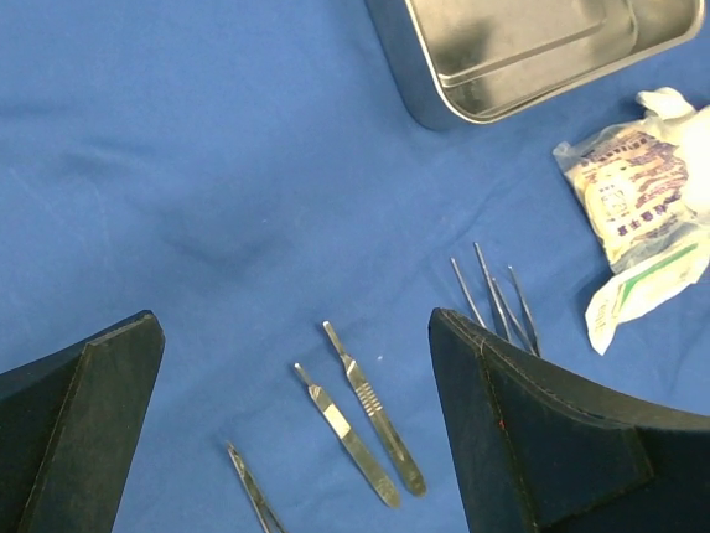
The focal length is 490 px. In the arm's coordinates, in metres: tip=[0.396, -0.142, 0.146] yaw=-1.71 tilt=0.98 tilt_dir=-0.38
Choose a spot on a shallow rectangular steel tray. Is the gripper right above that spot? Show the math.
Shallow rectangular steel tray: at (488, 36)
Going straight down, the gripper lands at: (228, 308)
Offset right in the image ≈ 0.173 m
Offset up in the image ≈ 0.179 m
Image right, in the arm's axes = (cos(yaw), sin(yaw)) = (cos(-1.71), sin(-1.71)) = (-0.139, -0.990)
Image up, in the arm's axes = (-sin(yaw), cos(yaw)) = (0.990, -0.139)
Move = offset right · image right + offset up · image up = 0.173 · (-0.139, -0.990) + 0.179 · (0.990, -0.139) = (0.153, -0.196) m
Goal = tip + move = (0.396, -0.142) + (0.153, -0.196) = (0.549, -0.338) m
Distance to move = √(0.153² + (-0.196)²) = 0.249 m
Lined up (within 0.02 m)? 0.249 ≥ 0.02, so no
